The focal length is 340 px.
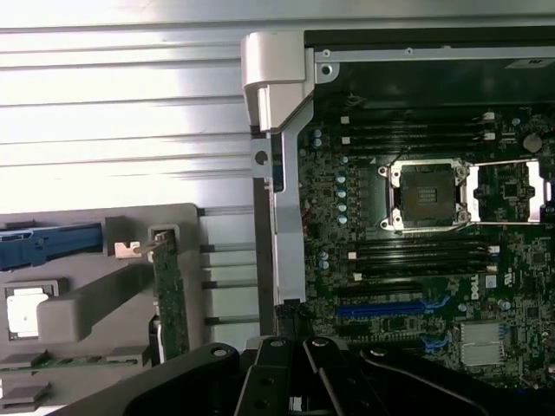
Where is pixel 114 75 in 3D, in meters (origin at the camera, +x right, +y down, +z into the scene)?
(-0.174, -0.146, 0.362)

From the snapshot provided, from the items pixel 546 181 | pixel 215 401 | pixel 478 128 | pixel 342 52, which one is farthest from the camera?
pixel 478 128

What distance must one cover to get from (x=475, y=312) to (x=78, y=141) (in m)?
0.463

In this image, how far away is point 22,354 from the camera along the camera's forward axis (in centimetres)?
34.7

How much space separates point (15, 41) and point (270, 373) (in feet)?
1.472

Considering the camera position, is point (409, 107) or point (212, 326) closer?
point (409, 107)

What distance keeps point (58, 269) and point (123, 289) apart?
98mm

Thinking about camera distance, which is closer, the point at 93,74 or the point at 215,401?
the point at 215,401

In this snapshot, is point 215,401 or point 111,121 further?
point 111,121

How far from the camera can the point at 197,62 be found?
1.192 feet

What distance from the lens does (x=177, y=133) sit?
36.6cm

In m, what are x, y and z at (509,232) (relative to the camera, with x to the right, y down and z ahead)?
(0.248, 0.022, 0.359)

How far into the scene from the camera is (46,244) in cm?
24.2

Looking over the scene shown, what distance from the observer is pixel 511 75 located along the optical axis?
266 millimetres

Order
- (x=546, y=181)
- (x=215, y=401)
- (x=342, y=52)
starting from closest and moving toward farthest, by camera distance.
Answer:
(x=215, y=401) < (x=342, y=52) < (x=546, y=181)

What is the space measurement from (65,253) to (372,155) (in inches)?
11.52

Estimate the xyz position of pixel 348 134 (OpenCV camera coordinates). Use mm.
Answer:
(72, -78, 344)

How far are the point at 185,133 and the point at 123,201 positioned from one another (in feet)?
0.323

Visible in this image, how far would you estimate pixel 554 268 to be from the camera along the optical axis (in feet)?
1.191

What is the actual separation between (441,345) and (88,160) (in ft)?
1.384

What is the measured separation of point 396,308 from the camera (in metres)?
0.355

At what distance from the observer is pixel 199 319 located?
36.8 cm

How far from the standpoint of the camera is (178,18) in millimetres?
361
